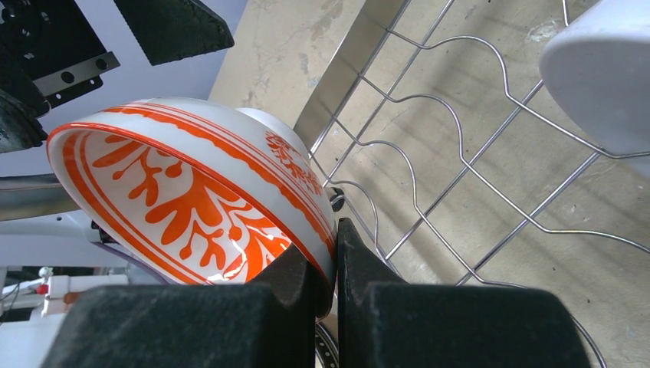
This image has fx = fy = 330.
**Question:** How much space is there between your fingertips and the cream-sided bowl at (190, 179) in cm? Number only.
**Answer:** 6.7

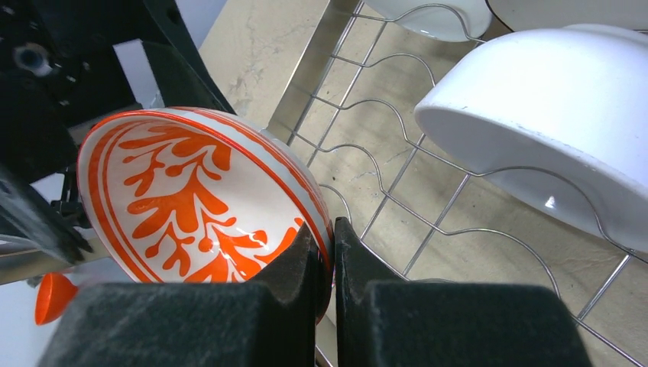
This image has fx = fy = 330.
**Question:** How much space is there between your fingertips and the smooth white bowl at (201, 199) in cm? Number only.
**Answer:** 6.3

